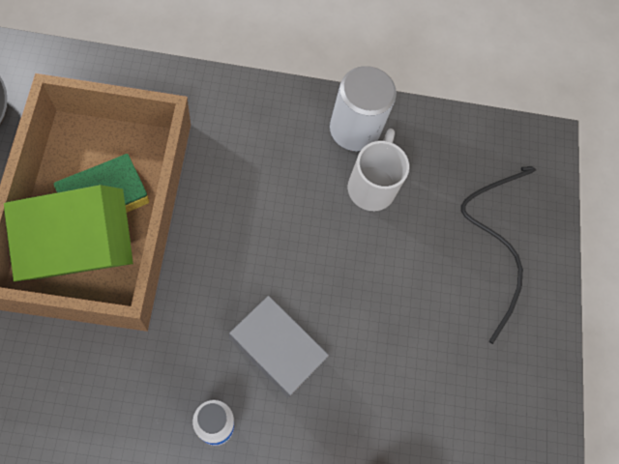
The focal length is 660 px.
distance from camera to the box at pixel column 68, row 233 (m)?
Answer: 0.772 metres
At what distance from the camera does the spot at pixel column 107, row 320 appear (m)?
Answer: 0.800 metres
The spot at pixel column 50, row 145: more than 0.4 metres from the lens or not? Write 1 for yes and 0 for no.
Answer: 1
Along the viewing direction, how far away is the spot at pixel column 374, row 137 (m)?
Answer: 0.924 metres
